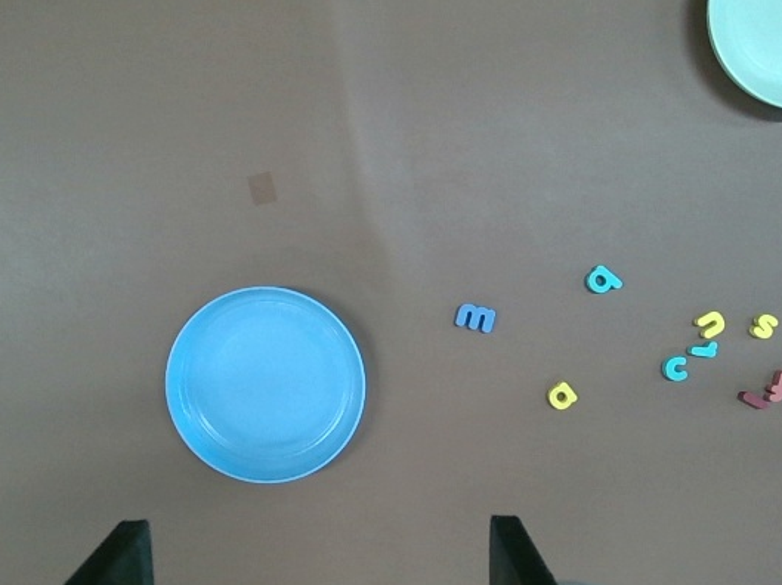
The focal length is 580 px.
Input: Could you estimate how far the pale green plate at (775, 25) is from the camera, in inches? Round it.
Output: 22 inches
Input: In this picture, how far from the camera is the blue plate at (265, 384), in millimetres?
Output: 584 millimetres
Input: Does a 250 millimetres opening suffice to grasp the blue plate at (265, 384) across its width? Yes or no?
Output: yes
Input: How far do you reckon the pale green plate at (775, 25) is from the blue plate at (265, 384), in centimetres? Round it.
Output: 61 centimetres
